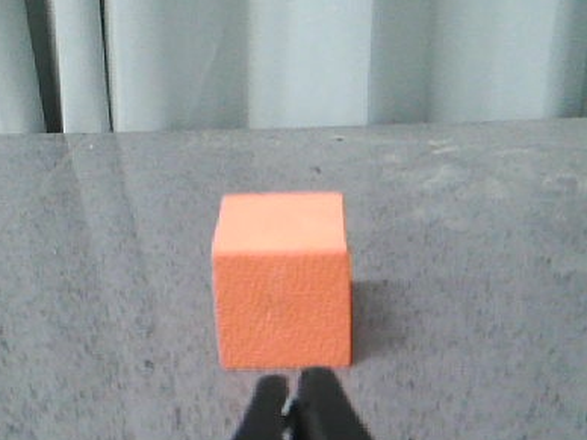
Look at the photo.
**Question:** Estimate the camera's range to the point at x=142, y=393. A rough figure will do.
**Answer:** 32 centimeters

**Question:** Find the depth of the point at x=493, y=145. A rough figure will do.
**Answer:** 61 centimeters

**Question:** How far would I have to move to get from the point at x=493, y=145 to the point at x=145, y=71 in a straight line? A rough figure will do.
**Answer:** 30 centimeters

